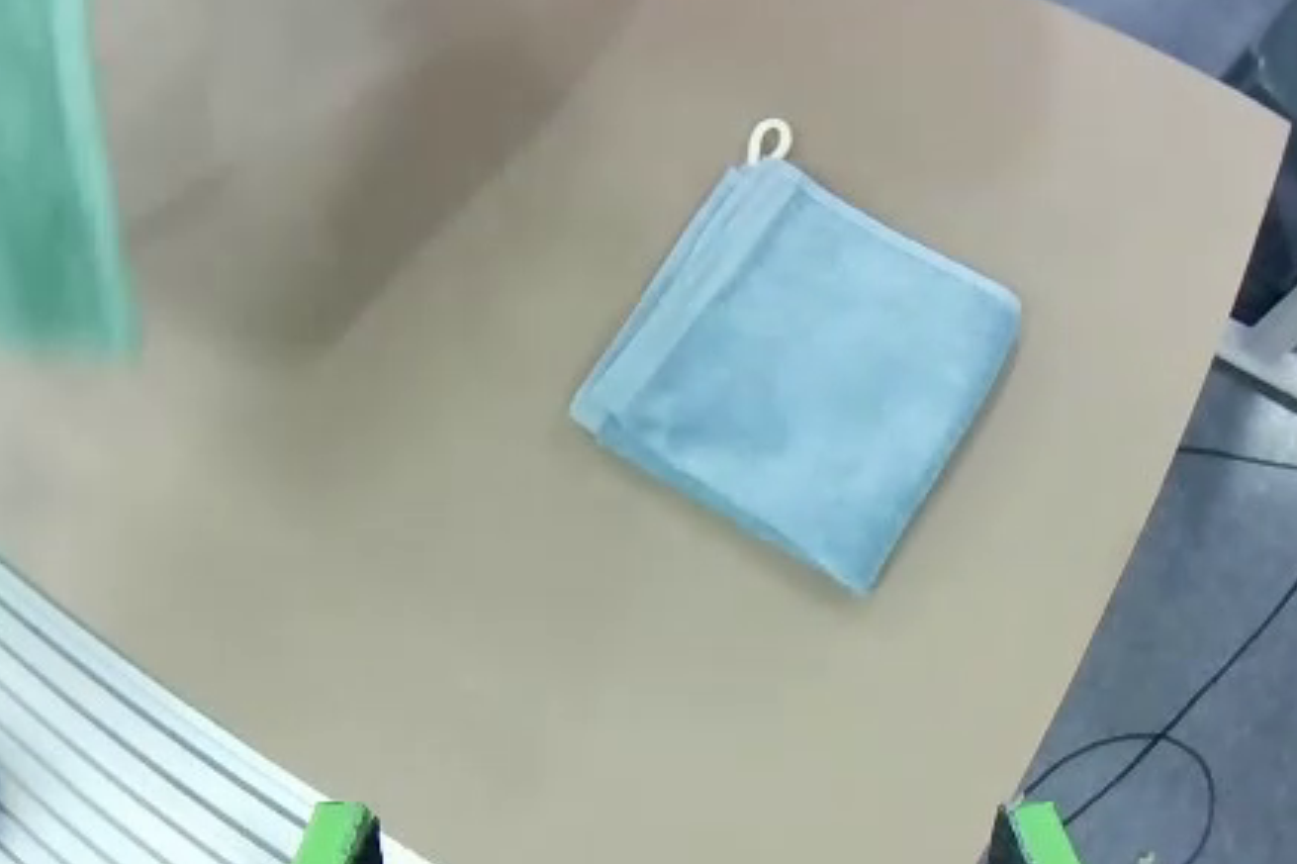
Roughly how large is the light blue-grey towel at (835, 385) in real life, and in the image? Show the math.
Physical size ≈ 18.1 cm
Opposite edges: (654, 277), (949, 454)
Size in pixels = √((949 − 654)² + (454 − 277)²) = 344 px
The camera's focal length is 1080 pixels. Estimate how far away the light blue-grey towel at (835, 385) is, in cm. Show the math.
Distance = focal length × physical size / size in pixels = 1080 × 18.1 / 344 = 56.8 cm
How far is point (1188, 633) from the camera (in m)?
1.355
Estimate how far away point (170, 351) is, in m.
0.609
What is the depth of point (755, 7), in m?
0.594
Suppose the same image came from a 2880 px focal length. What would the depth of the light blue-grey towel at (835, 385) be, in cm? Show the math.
Distance = focal length × physical size / size in pixels = 2880 × 18.1 / 344 = 151.5 cm
